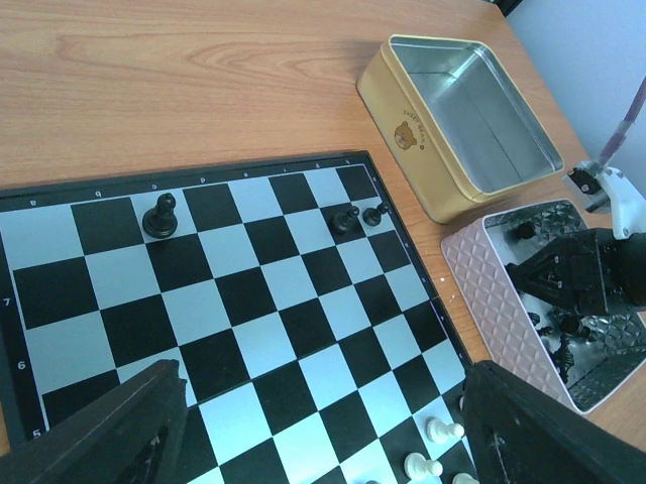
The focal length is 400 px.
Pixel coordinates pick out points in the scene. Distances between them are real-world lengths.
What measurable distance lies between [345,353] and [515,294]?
0.499 ft

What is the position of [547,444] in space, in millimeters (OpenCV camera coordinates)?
(38, 34, 66)

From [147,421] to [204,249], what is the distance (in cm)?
16.8

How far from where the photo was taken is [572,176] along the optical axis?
0.333 meters

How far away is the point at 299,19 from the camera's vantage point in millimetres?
413

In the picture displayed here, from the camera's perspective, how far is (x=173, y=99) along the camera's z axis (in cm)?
29.8

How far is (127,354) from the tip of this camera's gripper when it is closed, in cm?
14.8

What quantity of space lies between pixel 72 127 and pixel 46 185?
2.24 inches

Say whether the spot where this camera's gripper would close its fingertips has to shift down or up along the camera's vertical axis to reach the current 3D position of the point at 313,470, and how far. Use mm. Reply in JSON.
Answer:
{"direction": "down", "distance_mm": 93}

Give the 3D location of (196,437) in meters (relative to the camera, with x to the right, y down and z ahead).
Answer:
(-0.063, 0.099, 0.201)

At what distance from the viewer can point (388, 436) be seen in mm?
249

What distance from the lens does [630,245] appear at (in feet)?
0.955

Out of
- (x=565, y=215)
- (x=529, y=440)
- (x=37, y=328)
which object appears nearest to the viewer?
(x=529, y=440)

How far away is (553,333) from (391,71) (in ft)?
1.000

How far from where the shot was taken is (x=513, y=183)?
0.468 meters

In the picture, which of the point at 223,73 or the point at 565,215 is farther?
the point at 565,215

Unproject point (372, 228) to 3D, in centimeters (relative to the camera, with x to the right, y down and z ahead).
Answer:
(4.3, -1.2, 31.7)

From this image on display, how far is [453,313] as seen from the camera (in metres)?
0.343

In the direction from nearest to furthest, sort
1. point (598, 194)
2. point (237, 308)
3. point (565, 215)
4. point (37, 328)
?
point (37, 328) → point (237, 308) → point (598, 194) → point (565, 215)

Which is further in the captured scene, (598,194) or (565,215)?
(565,215)

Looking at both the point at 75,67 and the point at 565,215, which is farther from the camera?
the point at 565,215

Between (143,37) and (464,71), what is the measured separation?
0.371 meters

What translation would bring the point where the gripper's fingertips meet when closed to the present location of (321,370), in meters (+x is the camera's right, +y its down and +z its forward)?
(0.000, 0.045, 0.152)

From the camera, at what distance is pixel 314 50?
0.403 m

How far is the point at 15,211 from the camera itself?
0.205m

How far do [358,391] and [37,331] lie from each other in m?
0.181

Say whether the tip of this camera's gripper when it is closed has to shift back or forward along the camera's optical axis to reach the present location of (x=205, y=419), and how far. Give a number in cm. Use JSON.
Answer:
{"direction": "forward", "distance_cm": 11.1}
